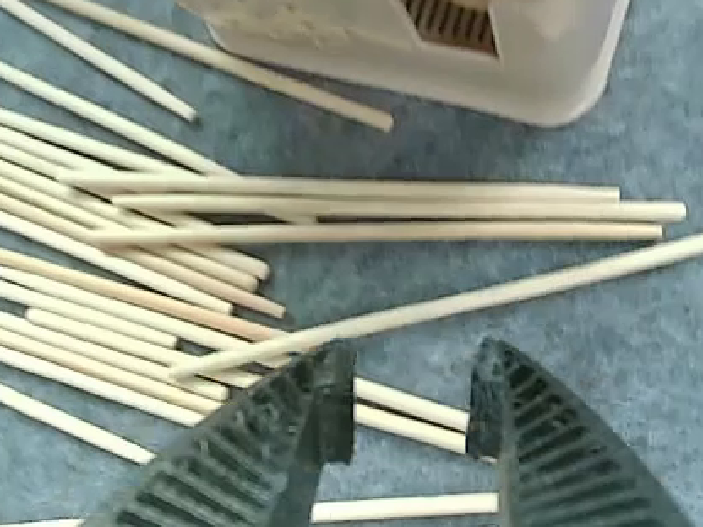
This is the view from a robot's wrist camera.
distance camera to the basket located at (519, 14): 15.4 cm
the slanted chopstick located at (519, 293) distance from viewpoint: 23.9 cm
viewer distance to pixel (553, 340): 24.0 cm
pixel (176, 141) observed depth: 27.9 cm
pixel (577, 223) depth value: 23.7 cm
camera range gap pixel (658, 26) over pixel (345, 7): 5.2 cm
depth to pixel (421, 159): 25.4 cm
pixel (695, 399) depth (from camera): 22.9 cm
